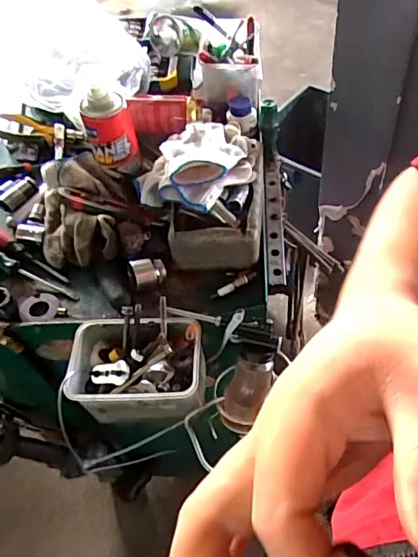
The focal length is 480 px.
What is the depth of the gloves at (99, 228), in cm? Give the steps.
Opposite edges: (87, 153), (87, 267)
Actual size: about 16.9 cm
Size in pixels = 267 - 153 = 114 px
Distance = focal length * actual size / size in pixels = 480 * 16.9 / 114 = 71.2 cm
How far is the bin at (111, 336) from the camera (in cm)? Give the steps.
Opposite edges: (65, 374), (206, 374)
Actual size: about 18.3 cm
Size in pixels = 206 - 65 = 141 px
Distance = focal length * actual size / size in pixels = 480 * 18.3 / 141 = 62.3 cm
